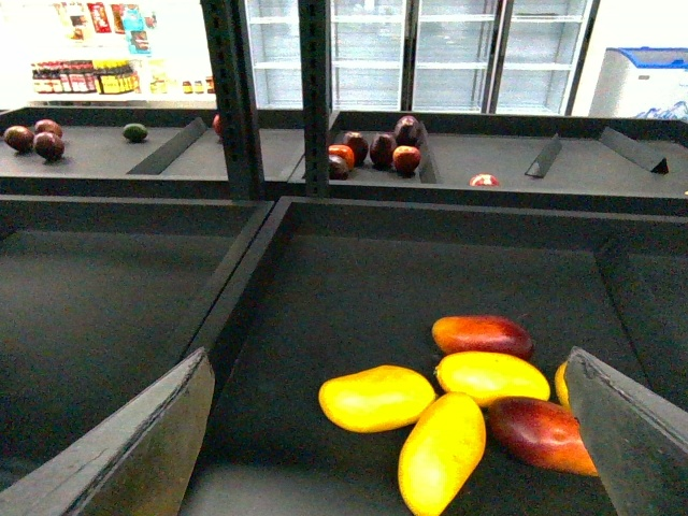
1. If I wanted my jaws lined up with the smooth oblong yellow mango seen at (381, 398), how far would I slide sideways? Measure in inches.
Right: 1 in.
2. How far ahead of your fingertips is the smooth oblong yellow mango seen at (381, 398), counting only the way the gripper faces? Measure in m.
0.24 m.
